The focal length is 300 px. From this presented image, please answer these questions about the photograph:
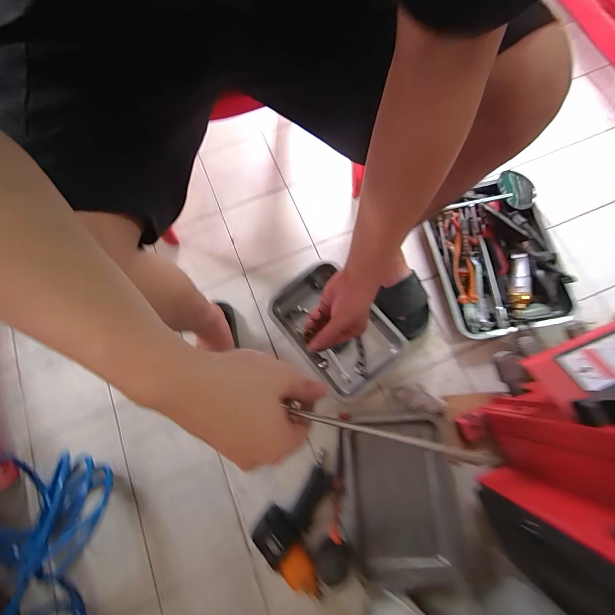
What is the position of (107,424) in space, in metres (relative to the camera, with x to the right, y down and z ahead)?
(-0.470, 0.276, 0.698)

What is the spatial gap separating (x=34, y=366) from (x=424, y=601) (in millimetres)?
1039

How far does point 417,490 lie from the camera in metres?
0.659

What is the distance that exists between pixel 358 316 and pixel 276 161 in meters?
0.666

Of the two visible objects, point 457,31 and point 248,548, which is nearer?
point 457,31

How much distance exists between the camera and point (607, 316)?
74.0 cm

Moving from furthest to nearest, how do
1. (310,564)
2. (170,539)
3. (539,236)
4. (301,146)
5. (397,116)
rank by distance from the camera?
(301,146) → (539,236) → (170,539) → (310,564) → (397,116)

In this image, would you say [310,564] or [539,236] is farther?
[539,236]

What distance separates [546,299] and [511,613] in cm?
58.6

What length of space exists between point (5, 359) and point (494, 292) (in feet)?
3.998

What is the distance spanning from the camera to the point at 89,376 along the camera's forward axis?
2.414 feet

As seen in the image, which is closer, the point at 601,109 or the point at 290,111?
the point at 290,111

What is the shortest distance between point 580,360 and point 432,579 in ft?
1.724

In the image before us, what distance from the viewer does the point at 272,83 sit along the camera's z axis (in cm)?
38.2

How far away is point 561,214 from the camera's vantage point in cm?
103.6

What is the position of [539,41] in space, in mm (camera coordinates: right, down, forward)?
(212, -243, 272)

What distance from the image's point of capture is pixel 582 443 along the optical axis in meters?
0.433

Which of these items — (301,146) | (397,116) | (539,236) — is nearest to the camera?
(397,116)

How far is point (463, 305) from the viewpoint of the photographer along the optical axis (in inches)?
27.90

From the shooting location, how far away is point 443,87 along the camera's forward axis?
243mm

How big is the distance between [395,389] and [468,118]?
567 mm

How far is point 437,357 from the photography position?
0.735m

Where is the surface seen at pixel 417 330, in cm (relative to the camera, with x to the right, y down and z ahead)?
(26.6, 5.6, 71.5)
